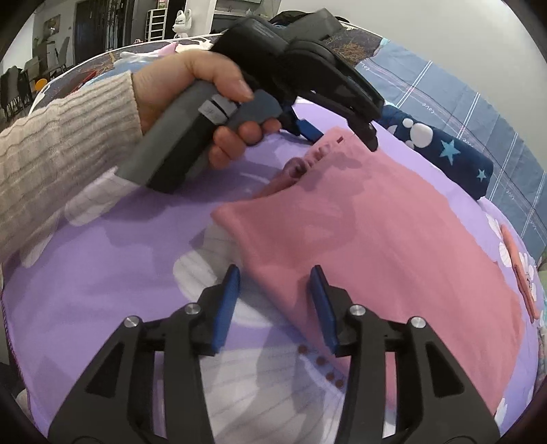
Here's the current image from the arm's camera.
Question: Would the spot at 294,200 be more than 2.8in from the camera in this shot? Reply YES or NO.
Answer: YES

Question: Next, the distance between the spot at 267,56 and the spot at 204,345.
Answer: Somewhere around 6.0in.

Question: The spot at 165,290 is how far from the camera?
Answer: Around 4.0in.

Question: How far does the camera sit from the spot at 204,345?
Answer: It's 2.5in away.

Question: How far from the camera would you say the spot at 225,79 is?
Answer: About 4.2in from the camera.

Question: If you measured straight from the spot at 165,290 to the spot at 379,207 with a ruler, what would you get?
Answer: 7.2in

